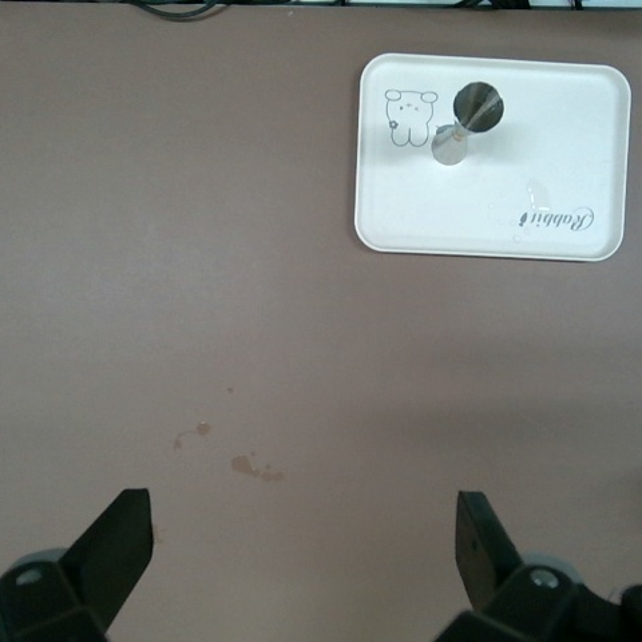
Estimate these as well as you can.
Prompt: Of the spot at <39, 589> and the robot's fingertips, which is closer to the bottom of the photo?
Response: The spot at <39, 589> is closer to the bottom edge than the robot's fingertips.

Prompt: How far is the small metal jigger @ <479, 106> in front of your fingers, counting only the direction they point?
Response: That'd be 0.333 m.

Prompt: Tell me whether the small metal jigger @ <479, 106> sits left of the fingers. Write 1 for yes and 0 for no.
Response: 0

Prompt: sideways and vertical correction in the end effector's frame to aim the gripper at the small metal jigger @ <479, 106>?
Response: Go 0.142 m right and 0.237 m up.

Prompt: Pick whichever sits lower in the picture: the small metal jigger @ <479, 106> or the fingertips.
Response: The fingertips are lower in the picture.

